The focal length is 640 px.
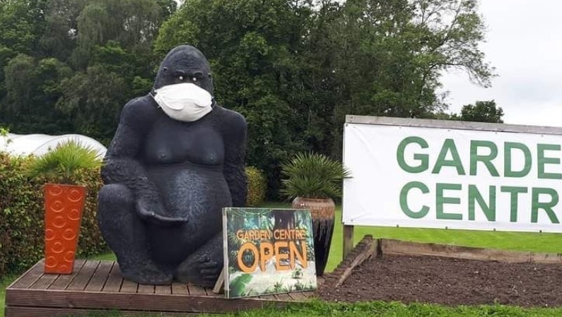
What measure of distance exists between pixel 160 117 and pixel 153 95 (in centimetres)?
24

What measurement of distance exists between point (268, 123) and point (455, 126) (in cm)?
2144

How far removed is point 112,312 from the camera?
17.9 ft

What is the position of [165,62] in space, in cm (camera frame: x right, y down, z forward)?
(-119, -99, 650)

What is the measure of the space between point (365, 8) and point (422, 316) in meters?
29.7

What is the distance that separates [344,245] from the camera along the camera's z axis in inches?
308

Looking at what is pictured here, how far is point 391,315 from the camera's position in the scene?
19.2 feet

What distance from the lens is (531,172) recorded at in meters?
8.16

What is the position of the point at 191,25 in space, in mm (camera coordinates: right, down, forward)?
(-4231, -6264, 29890)

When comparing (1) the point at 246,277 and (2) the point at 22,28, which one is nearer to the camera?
(1) the point at 246,277

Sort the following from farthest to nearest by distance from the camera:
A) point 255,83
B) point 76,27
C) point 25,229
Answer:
point 76,27 > point 255,83 > point 25,229

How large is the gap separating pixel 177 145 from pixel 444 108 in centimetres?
2995

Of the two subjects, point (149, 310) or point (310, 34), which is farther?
point (310, 34)

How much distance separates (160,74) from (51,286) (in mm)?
2317

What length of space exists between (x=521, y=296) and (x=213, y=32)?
25459mm

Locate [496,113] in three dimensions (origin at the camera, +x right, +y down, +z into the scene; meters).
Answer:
(11.68, -2.47, 35.49)

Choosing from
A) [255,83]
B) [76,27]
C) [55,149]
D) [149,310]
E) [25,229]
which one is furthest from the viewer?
[76,27]

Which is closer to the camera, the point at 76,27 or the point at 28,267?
the point at 28,267

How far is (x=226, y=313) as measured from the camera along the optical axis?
564 centimetres

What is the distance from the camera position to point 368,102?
31.5 m

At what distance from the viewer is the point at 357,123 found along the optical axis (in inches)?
311

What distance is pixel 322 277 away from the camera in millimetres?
7259

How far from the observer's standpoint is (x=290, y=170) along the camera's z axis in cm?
748
